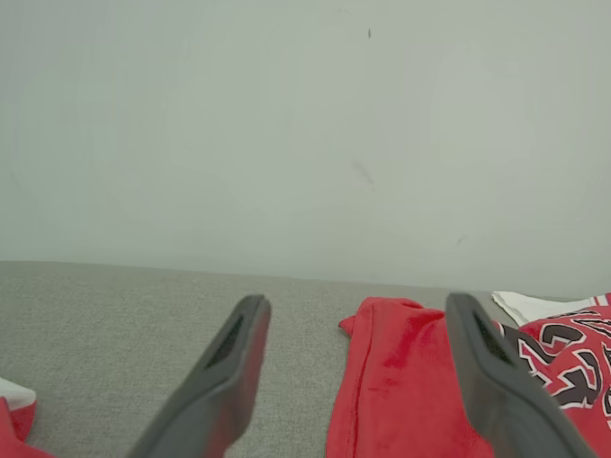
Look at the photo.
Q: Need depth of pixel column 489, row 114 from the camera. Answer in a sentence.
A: From the lens, pixel column 489, row 114 is about 55.5 cm away.
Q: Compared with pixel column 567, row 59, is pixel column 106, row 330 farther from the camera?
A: no
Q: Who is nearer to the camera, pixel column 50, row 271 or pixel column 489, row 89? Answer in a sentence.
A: The nearer to the camera, of pixel column 50, row 271 and pixel column 489, row 89, is pixel column 50, row 271.
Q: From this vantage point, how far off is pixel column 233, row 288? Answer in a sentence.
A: From the viewpoint of this photo, pixel column 233, row 288 is 41.0 cm away.
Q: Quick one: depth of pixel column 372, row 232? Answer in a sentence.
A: Looking through the camera, pixel column 372, row 232 is about 61.0 cm away.
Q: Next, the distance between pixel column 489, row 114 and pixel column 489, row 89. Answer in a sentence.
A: The straight-line distance between pixel column 489, row 114 and pixel column 489, row 89 is 3.2 cm.
